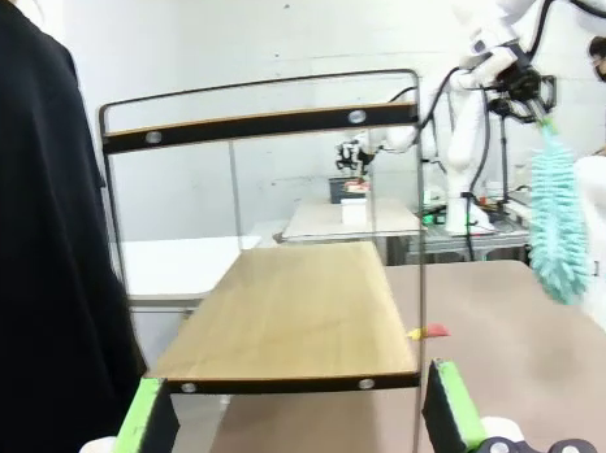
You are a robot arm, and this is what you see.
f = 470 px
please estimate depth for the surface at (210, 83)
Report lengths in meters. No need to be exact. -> 3.3 meters
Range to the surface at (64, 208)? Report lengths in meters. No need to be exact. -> 0.5 meters
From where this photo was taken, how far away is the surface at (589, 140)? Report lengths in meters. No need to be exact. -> 3.3 meters
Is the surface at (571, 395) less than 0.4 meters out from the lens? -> no
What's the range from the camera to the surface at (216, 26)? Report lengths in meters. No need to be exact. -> 3.2 meters
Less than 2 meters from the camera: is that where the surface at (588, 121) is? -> no
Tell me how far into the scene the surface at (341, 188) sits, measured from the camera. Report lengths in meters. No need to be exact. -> 2.5 meters
